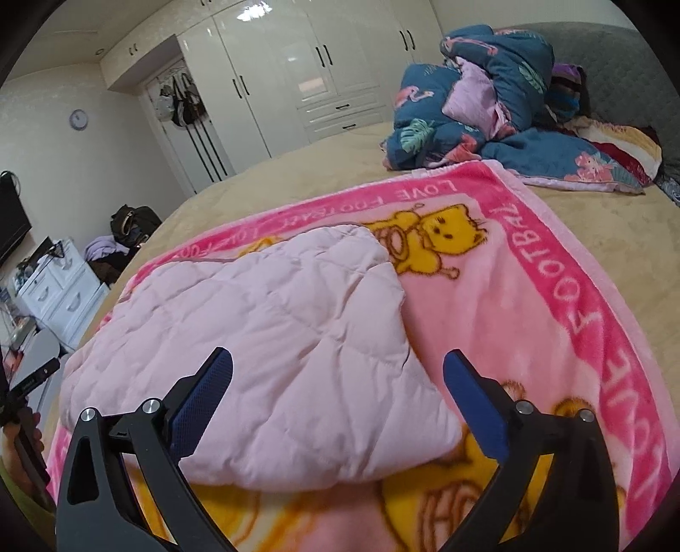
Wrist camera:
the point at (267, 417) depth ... 15.1 cm
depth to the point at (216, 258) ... 54.2 cm
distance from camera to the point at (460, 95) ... 55.5 cm
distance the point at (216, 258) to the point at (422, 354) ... 48.2 cm
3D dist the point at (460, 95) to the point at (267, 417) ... 84.3 cm
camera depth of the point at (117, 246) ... 136.2 cm
